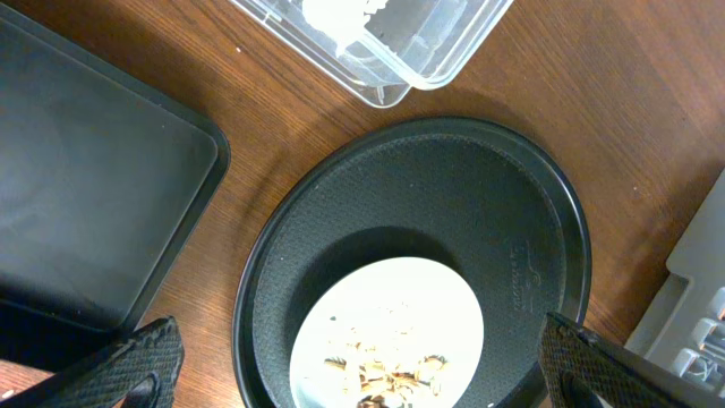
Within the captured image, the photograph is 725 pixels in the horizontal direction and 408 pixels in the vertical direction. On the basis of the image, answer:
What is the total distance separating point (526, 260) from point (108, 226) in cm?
37.4

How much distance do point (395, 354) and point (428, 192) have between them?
0.510 feet

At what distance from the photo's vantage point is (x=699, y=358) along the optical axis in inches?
15.68

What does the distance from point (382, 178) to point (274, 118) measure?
0.10 metres

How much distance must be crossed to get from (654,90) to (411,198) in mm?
313

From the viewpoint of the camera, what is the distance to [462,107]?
1.089 feet

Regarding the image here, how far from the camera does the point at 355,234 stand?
319mm

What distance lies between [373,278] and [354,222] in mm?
52

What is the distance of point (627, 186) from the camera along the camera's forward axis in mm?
416

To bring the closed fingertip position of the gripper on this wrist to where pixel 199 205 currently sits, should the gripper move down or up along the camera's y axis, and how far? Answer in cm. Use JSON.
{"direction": "up", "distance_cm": 3.3}

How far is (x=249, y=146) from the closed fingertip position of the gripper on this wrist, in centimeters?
21.9

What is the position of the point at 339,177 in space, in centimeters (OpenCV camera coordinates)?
(-2.0, -2.3, 30.4)

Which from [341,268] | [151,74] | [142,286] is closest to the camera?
[151,74]

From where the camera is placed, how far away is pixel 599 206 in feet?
1.34

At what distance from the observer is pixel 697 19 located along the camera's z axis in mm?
404

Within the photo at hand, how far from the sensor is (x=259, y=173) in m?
0.29

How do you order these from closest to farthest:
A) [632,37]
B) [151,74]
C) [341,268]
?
[151,74] → [341,268] → [632,37]

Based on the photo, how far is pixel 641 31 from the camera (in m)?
0.38

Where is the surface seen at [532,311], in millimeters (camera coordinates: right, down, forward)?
(185, 115, 399)

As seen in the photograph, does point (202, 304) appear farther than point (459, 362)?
No

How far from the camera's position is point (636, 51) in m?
0.39

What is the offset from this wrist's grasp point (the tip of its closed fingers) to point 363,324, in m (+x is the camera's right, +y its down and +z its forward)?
(0.000, 0.074, 0.236)

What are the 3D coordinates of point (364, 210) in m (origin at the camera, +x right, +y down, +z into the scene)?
(0.001, 0.004, 0.317)

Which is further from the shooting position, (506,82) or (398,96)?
(506,82)

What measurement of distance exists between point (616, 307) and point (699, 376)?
9.5 centimetres

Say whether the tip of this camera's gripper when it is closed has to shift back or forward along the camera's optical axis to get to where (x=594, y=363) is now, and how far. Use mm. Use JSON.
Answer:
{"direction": "back", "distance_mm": 21}

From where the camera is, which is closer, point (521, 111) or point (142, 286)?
point (142, 286)
